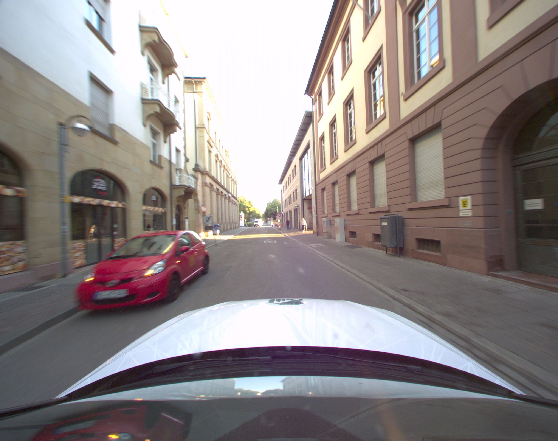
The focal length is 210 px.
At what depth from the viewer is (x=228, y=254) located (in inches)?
415

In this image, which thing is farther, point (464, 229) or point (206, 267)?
point (206, 267)

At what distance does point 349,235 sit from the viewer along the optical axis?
12415mm

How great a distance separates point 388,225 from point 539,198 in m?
3.57

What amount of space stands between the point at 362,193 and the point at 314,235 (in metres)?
9.36

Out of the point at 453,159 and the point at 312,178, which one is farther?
the point at 312,178

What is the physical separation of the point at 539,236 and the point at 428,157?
10.7ft

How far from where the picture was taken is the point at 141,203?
10.9 metres

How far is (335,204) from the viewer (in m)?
15.1

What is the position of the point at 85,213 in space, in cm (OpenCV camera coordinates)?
(-722, -22, 764)

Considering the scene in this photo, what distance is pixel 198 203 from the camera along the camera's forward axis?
72.2ft

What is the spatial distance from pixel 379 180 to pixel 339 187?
4259 mm

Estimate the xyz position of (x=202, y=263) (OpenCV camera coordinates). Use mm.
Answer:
(-2444, 1323, 6331)

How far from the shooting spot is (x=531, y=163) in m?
4.44

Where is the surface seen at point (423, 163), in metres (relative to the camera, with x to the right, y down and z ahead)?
(4.59, -1.78, 6.80)

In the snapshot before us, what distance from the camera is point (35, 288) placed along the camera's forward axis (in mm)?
5343

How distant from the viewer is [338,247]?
1105cm

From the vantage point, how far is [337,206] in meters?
14.8

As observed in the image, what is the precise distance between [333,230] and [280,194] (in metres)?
42.2

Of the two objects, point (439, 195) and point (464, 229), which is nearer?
point (464, 229)

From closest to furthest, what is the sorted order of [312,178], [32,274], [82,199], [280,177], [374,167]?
[32,274], [82,199], [374,167], [312,178], [280,177]

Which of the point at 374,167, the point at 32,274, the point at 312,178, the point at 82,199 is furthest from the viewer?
the point at 312,178

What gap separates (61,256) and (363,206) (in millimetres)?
11564
